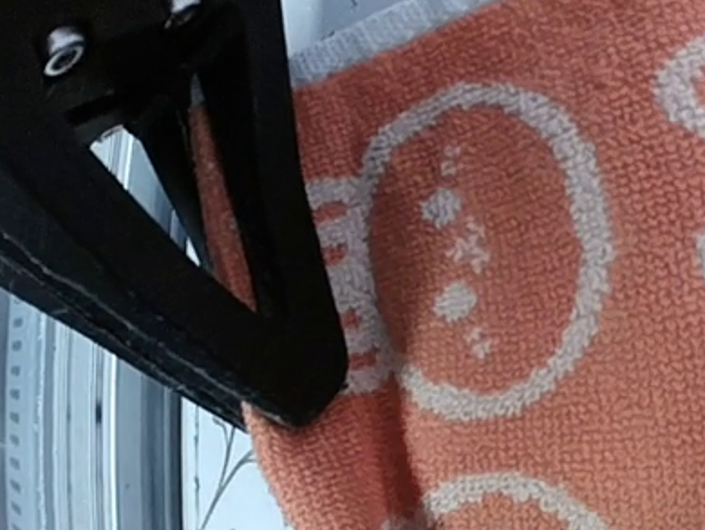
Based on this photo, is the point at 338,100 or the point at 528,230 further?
the point at 338,100

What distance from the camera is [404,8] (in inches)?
4.31

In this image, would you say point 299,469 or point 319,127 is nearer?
point 299,469

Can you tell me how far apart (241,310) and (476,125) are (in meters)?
0.05

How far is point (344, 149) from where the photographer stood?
0.11m

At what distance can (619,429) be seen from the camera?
0.07m

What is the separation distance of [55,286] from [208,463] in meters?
0.08

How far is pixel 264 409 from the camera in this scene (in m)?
0.09

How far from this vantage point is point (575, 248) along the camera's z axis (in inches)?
3.24

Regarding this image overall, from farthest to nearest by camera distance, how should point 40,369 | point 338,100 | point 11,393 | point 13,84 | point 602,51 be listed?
point 11,393
point 40,369
point 338,100
point 602,51
point 13,84

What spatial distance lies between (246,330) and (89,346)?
0.14 m

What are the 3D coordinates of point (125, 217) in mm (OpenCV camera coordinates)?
(-28, -6, 74)

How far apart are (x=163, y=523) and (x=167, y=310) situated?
0.14m

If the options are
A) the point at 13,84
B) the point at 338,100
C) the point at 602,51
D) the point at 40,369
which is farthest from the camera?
the point at 40,369

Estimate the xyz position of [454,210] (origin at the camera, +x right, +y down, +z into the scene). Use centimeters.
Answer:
(1.6, -0.9, 9.6)

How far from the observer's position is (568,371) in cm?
8.0

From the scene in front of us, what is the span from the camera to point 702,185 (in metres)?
0.07

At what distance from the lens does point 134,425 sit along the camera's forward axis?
0.611 ft

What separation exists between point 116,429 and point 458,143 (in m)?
0.15

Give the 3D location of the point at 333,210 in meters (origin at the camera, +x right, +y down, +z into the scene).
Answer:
(-0.003, -0.010, 0.109)

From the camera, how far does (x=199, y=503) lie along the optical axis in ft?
0.48

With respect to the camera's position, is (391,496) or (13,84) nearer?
(13,84)
